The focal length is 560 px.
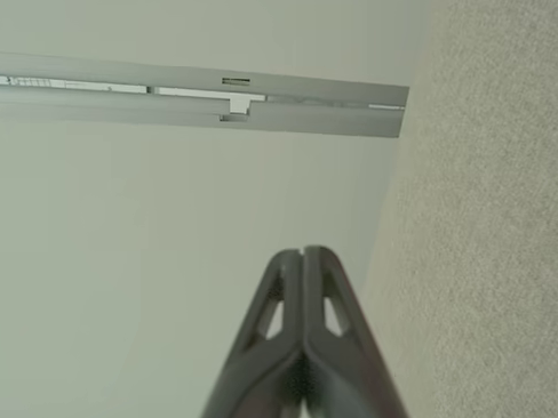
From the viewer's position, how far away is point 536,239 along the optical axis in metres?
0.23

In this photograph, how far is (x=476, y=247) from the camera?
0.28m

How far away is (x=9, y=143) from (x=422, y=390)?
524 millimetres

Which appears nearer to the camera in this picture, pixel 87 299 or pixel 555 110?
pixel 555 110

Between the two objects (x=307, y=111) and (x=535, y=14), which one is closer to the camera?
(x=535, y=14)

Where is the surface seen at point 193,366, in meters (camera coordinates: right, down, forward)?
(-0.125, 0.231, 0.817)

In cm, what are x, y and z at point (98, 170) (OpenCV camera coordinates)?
(-21.1, -4.4, 65.8)

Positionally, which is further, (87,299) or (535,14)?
(87,299)

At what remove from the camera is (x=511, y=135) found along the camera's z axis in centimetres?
25.1

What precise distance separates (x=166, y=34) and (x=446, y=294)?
16.56 inches

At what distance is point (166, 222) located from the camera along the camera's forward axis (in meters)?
0.70

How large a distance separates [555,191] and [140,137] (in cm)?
50.8

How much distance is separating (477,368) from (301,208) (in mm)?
452

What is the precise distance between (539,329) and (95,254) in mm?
596

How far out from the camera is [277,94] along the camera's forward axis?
63.2 centimetres

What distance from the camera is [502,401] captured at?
241mm

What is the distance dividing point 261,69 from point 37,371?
53.8cm

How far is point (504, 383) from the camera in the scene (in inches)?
9.44

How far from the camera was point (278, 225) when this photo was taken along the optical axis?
2.346 ft

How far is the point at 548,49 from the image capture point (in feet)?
0.75

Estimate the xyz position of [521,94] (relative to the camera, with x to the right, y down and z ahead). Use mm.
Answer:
(106, -50, 245)
